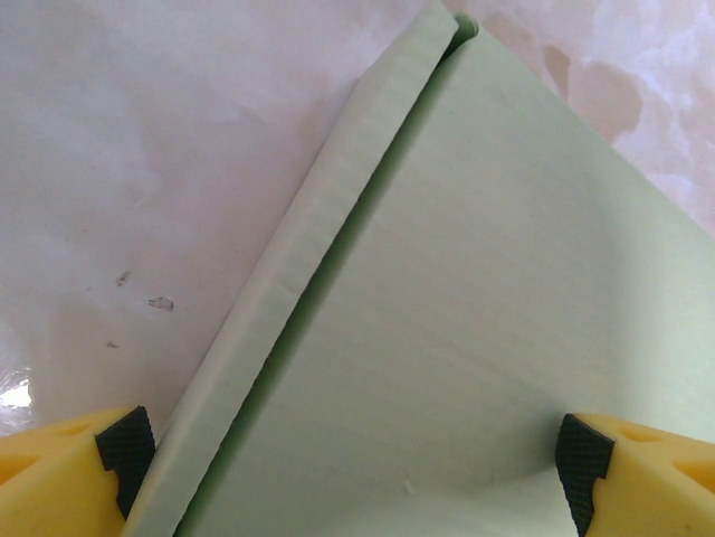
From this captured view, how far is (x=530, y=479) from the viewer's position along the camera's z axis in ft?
0.310

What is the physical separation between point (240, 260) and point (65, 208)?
3.7cm

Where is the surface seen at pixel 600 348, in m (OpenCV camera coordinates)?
(0.054, 0.016, 0.094)

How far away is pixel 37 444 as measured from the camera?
7.2 cm

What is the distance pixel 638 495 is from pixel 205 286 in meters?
0.091

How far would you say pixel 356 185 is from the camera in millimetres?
72

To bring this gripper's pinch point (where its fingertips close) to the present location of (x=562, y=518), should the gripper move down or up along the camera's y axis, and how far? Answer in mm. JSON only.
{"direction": "down", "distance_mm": 22}

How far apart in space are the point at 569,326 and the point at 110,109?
0.345ft

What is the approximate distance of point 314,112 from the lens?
0.103 metres

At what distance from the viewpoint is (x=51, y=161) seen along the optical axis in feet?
0.289

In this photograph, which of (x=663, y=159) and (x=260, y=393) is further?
(x=663, y=159)

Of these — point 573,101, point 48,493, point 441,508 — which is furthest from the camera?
point 573,101

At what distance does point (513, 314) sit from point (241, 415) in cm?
5.4

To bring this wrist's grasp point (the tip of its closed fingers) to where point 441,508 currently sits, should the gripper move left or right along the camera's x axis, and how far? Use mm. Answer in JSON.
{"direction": "right", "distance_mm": 17}

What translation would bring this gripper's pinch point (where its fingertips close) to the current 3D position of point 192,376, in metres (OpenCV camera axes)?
(-0.038, -0.010, 0.010)

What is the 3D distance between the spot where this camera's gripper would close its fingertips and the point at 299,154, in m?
0.064

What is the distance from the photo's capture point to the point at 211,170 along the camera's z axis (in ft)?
0.321

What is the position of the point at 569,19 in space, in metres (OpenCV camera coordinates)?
(0.060, -0.069, 0.120)

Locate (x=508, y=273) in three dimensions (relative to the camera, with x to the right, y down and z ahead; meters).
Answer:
(0.031, 0.000, 0.084)

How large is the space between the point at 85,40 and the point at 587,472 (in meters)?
0.129

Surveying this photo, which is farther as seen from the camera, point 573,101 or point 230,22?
point 573,101

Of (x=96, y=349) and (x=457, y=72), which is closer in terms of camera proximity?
(x=457, y=72)

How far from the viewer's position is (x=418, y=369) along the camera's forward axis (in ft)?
0.263

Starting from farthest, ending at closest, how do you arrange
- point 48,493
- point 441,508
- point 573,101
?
point 573,101, point 441,508, point 48,493

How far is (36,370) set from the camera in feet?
0.306

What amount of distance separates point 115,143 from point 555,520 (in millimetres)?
127

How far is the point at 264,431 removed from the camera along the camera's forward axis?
0.230ft
